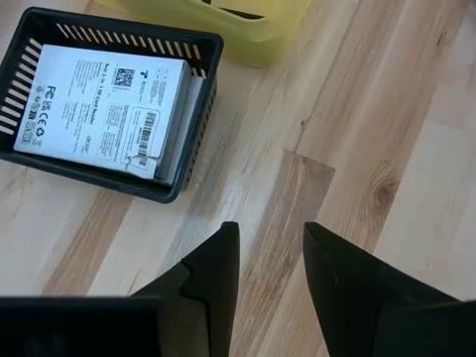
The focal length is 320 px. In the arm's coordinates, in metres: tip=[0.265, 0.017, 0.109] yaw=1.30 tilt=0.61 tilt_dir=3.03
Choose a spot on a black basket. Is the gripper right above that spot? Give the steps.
Black basket: pixel (49, 26)
Going straight down, the gripper lands at: (278, 251)
Offset right in the image ≈ -0.165 m
Offset up in the image ≈ 0.163 m
Image right, in the arm's axes = (cos(yaw), sin(yaw)) = (cos(1.30), sin(1.30)) = (0.267, 0.964)
Image up, in the arm's axes = (-sin(yaw), cos(yaw)) = (-0.964, 0.267)
Move = offset right · image right + offset up · image up = -0.165 · (0.267, 0.964) + 0.163 · (-0.964, 0.267) = (-0.201, -0.116) m
Target = tip + move = (0.265, 0.017) + (-0.201, -0.116) = (0.064, -0.099) m
Length of the move = √((-0.201)² + (-0.116)²) = 0.232 m
Lined up (within 0.02 m)? 0.232 ≥ 0.02, so no
